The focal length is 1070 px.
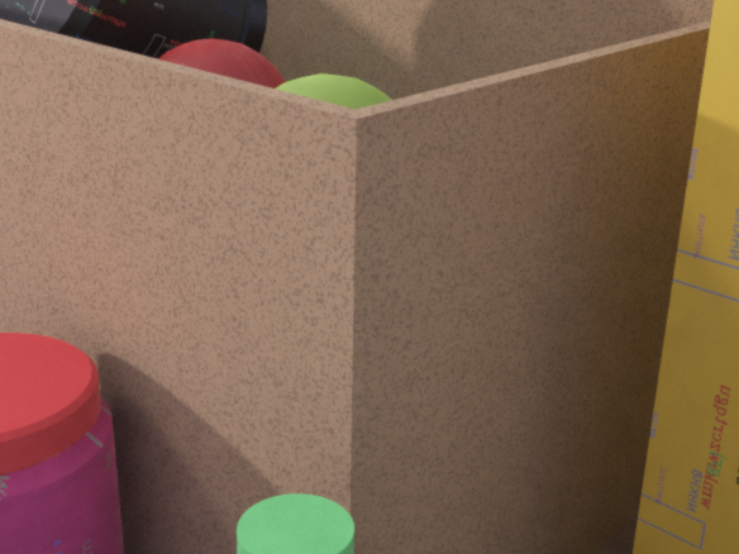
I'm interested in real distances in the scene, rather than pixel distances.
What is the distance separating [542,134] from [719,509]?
13.5 cm

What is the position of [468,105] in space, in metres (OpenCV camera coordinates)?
(0.028, -0.048, 0.303)

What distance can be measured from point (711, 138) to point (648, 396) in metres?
0.169

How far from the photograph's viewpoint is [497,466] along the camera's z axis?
375mm

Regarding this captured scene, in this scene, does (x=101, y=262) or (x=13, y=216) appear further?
(x=13, y=216)

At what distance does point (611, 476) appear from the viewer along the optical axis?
0.451 metres

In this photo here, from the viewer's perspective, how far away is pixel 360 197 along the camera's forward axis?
279mm

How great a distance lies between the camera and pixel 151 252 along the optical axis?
351 mm

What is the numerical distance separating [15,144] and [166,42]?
4.85 inches

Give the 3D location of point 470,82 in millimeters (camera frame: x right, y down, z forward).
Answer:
(29, -56, 309)

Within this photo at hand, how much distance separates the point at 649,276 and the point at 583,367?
1.95 inches

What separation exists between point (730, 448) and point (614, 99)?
0.121m

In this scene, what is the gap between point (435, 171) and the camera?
11.82 inches

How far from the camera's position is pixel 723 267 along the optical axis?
324 mm

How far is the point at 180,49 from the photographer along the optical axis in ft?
1.472

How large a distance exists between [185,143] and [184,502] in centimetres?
13.6

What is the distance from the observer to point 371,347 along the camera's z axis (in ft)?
0.988

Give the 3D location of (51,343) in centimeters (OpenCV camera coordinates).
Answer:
(-11.4, 2.4, 38.2)

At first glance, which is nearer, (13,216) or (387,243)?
(387,243)

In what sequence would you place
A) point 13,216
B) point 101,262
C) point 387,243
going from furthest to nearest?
point 13,216
point 101,262
point 387,243

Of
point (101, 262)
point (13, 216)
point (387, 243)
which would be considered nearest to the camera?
point (387, 243)

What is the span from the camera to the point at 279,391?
32.4 centimetres
